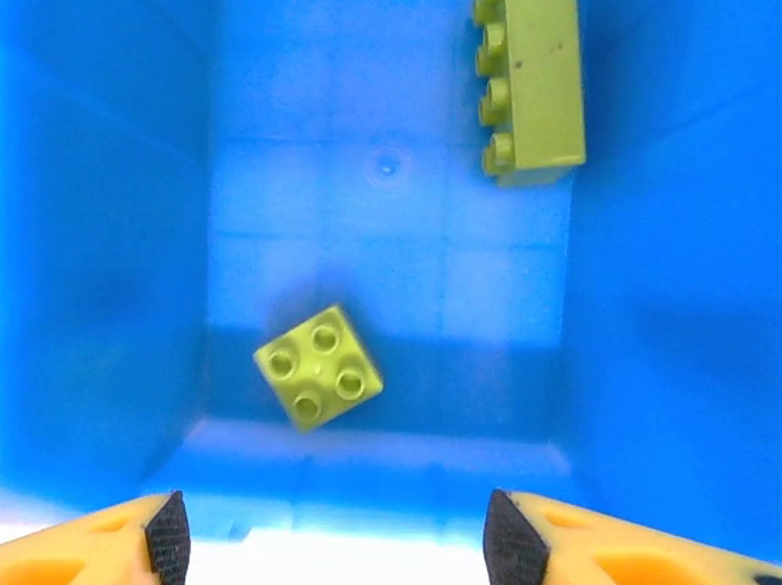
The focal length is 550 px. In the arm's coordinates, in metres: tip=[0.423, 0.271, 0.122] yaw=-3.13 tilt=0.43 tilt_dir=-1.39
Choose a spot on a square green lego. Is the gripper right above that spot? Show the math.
Square green lego: at (320, 364)
Spot straight below the gripper: (354, 412)
Gap right in the picture ≈ -0.011 m
Gap up in the picture ≈ 0.016 m
Picture right, in the arm's axes = (cos(yaw), sin(yaw)) = (cos(-3.13), sin(-3.13)) = (-1.000, -0.012)
Picture up, in the arm's axes = (-sin(yaw), cos(yaw)) = (0.012, -1.000)
Move = gap right × picture right + gap up × picture up = -0.011 × (-1.000, -0.012) + 0.016 × (0.012, -1.000) = (0.011, -0.016) m
New position = tip + move = (0.423, 0.271) + (0.011, -0.016) = (0.434, 0.255) m
Length of the move = √(0.011² + (-0.016)²) = 0.019 m
Lined up (within 0.02 m)? 0.019 < 0.02, so yes
